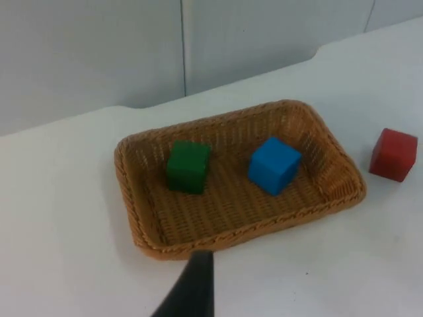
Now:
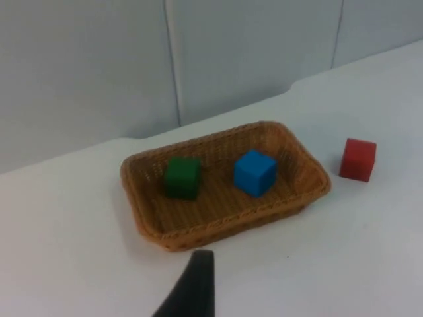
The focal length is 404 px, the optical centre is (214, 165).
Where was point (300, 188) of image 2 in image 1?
[325, 187]
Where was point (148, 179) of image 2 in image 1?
[147, 164]
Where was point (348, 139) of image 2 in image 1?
[385, 129]
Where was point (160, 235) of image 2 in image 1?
[161, 248]
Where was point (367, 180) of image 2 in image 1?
[401, 180]
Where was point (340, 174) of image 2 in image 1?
[370, 170]
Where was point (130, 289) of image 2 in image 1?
[122, 303]
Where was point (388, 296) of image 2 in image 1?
out of view
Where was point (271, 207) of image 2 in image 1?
[295, 216]
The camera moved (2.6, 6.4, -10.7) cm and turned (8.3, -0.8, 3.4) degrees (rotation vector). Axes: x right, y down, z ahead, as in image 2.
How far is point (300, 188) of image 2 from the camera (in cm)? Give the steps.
Match in image 1: (325, 187)
Lens distortion: small
Without the rotation = (325, 187) rotated by (-8.3, 0.8, -3.4) degrees = (336, 240)
Parallax in y = 240 − 188 = 52 px
Pixels from centre = 240 − 165 = 75 px
Depth = (focal length × move down − pixels from centre × move ahead) / parallax = (404 × 6.4 − 75 × (-10.7)) / 52 = (2585.6 − (-802.5)) / 52 = 3388.1 / 52 = 65.2 cm
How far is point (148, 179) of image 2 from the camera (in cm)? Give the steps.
Match in image 1: (147, 164)
Lens distortion: small
Without the rotation = (147, 164) rotated by (-8.3, 0.8, -3.4) degrees = (154, 227)
Parallax in y = 227 − 179 = 48 px
Pixels from centre = 227 − 165 = 62 px
Depth = (focal length × move down − pixels from centre × move ahead) / parallax = (404 × 6.4 − 62 × (-10.7)) / 48 = (2585.6 − (-663.4)) / 48 = 3249 / 48 = 67.7 cm
